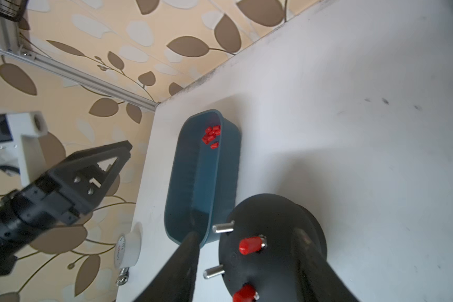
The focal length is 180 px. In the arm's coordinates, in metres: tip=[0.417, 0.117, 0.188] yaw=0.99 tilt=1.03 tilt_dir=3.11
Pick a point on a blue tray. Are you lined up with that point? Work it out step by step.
Blue tray: pixel (203, 183)
Where the gripper would land, going straight down: (338, 226)
Error right in the picture ≈ -0.292 m
Error up in the picture ≈ 0.075 m
Picture right, in the arm's axes = (cos(yaw), sin(yaw)) = (cos(0.99), sin(0.99)) = (0.549, 0.836)
Picture up, in the arm's axes = (-sin(yaw), cos(yaw)) = (-0.836, 0.549)
Move = error right × picture right + error up × picture up = -0.292 × (0.549, 0.836) + 0.075 × (-0.836, 0.549) = (-0.223, -0.203) m
Goal = tip + move = (0.417, 0.117) + (-0.223, -0.203) = (0.194, -0.086) m
Distance to move = √((-0.223)² + (-0.203)²) = 0.302 m
Lined up (within 0.02 m)? 0.302 ≥ 0.02, so no
